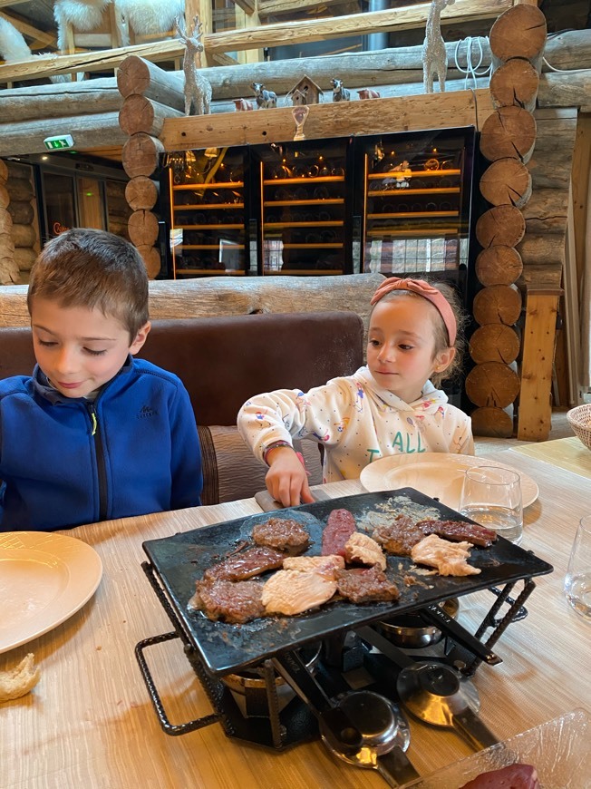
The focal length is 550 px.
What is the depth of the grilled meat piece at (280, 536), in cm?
82.6
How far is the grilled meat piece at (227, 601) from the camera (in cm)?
65.6
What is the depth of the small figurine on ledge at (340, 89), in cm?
485.2
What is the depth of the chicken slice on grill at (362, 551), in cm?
77.8
